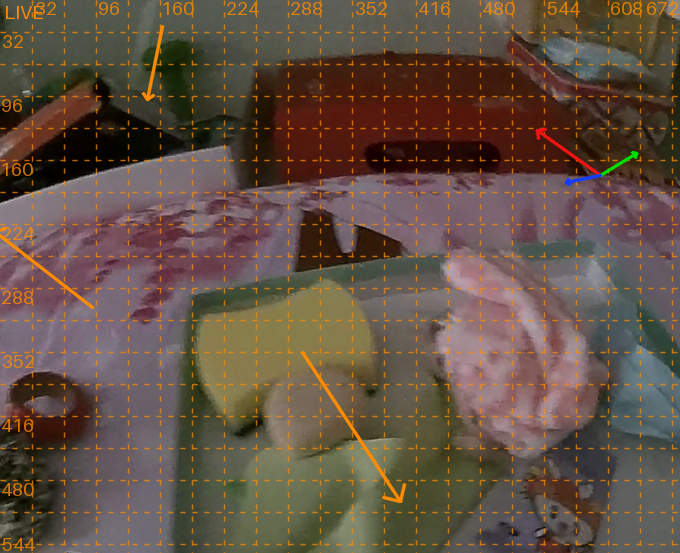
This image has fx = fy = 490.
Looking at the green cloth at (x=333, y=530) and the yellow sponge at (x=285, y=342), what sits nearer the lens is the green cloth.
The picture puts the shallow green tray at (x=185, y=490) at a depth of 214mm.
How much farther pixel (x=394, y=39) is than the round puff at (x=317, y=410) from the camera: 463mm.
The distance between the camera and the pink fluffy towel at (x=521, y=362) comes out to 211mm.
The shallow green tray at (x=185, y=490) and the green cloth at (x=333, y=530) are 77mm apart.
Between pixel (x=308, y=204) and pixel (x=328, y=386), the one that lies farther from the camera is pixel (x=308, y=204).
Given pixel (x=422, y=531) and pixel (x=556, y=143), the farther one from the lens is pixel (x=556, y=143).
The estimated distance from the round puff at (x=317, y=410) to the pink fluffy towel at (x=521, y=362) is 97mm.
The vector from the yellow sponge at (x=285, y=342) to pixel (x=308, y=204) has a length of 193mm.
